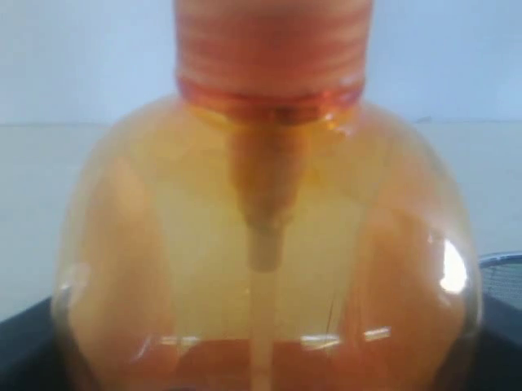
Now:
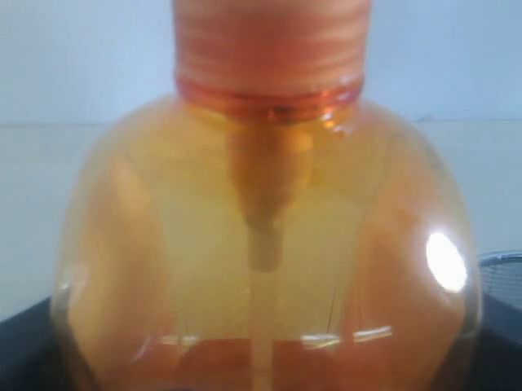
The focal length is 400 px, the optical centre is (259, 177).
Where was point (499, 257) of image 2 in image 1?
[498, 258]
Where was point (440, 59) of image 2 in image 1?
[441, 61]
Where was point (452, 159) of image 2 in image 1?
[452, 160]
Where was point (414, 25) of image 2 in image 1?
[415, 26]
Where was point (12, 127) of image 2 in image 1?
[13, 126]
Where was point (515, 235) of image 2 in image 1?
[515, 236]
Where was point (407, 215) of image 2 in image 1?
[407, 216]
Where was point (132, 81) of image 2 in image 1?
[133, 81]
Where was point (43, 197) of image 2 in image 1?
[44, 196]
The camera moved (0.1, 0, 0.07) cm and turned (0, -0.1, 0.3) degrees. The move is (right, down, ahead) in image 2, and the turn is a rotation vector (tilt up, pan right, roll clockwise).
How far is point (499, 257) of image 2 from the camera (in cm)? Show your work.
Same point in image 1: (498, 258)
Lens distortion: small
Without the rotation = (498, 258) rotated by (0, 0.1, -0.3) degrees = (499, 257)
Parallax in x = 499 − 499 = 0 px, too small to triangulate
Estimated depth ≈ 24.0 cm
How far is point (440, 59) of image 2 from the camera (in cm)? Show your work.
Same point in image 1: (441, 61)
Lens distortion: small
Without the rotation = (441, 61) rotated by (0, 0.1, -0.3) degrees = (441, 60)
Parallax in x = 441 − 440 = 1 px, too small to triangulate
Estimated depth ≈ 53.0 cm
